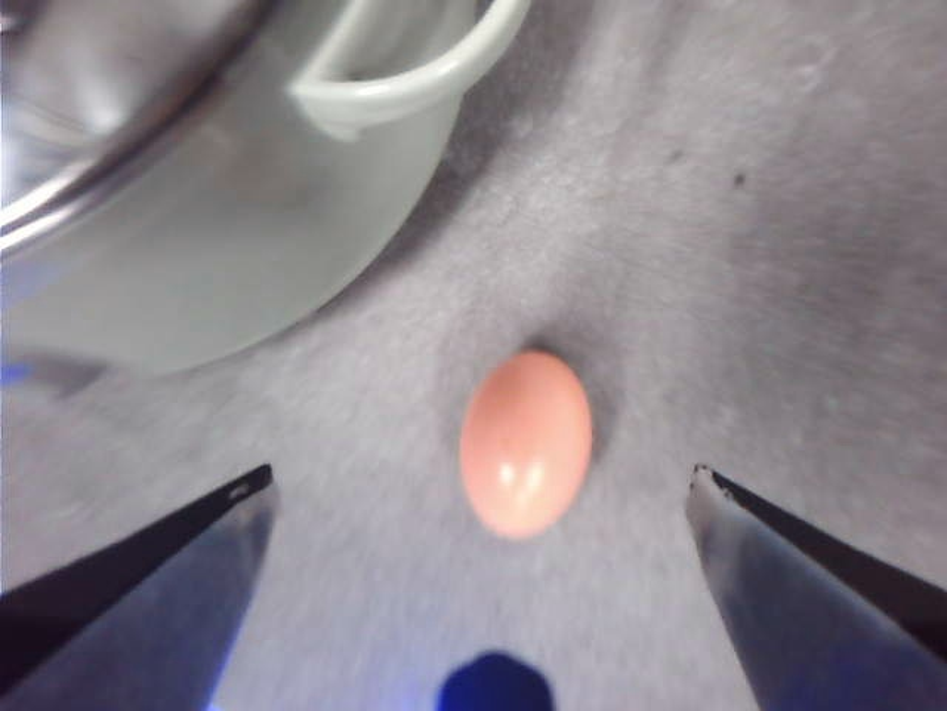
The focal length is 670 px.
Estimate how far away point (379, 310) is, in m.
0.255
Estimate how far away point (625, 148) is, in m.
0.251
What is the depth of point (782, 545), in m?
0.085
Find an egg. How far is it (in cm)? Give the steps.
Location: (527, 422)
Opposite edges: (460, 445), (591, 445)
Apparent size = 591 − 460 = 131 px
True size ≈ 4.3 cm
Distance from the camera = focal length × true size / apparent size = 670 × 4.3 / 131 = 22.0 cm
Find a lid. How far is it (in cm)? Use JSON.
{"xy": [96, 74], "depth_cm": 27.1}
